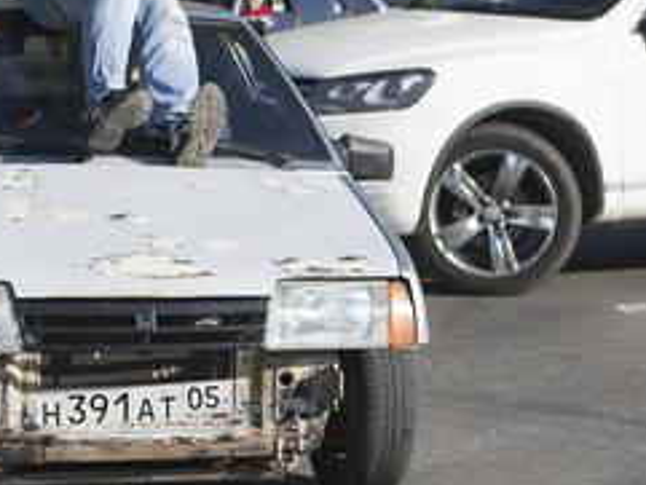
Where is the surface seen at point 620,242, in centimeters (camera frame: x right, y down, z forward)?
(154, 0, 1537)

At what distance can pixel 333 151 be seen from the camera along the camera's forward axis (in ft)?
28.0

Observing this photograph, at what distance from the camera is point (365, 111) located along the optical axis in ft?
41.7

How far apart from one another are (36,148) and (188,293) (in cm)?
123

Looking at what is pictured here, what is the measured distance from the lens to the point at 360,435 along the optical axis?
7749 mm

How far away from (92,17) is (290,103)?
640mm

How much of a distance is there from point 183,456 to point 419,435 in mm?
1902

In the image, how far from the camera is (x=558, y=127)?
1291cm

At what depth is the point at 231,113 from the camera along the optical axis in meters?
8.58

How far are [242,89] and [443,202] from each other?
13.7 ft

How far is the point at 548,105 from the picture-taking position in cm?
1280

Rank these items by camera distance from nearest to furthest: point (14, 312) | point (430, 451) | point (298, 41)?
point (14, 312), point (430, 451), point (298, 41)

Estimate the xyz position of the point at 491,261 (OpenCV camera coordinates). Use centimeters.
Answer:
(72, 8, 1274)

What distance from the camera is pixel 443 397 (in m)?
9.91

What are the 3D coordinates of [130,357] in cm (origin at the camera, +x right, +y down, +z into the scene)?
(-47, 28, 723)

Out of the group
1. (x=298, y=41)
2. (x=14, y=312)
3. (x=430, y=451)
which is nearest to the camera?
(x=14, y=312)

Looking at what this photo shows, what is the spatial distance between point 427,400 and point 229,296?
8.77 ft

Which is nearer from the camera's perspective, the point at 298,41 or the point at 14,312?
the point at 14,312

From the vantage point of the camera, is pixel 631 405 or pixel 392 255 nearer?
pixel 392 255

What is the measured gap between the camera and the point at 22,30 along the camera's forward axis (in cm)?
874

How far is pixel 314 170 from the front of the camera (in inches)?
328

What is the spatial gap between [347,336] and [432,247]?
17.4ft

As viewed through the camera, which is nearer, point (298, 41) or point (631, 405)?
point (631, 405)
